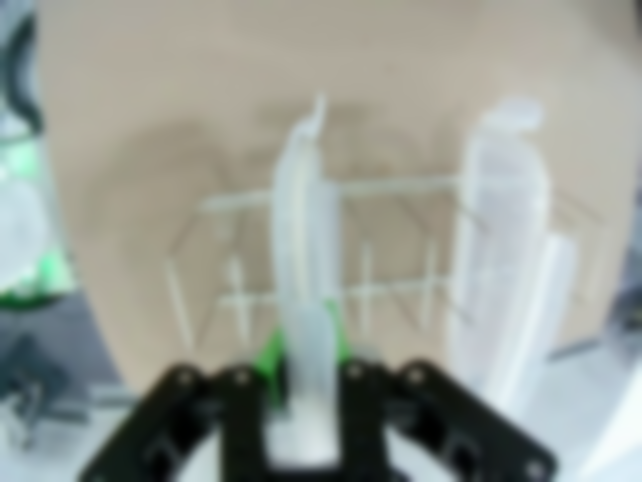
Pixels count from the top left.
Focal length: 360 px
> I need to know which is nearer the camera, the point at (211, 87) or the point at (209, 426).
the point at (209, 426)
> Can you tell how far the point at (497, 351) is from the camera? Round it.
0.17 m
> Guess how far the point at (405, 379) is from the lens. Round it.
0.10 m
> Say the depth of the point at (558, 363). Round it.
1.54 m
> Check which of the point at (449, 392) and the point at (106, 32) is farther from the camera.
the point at (106, 32)
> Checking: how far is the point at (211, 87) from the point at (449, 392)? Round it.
0.25 m
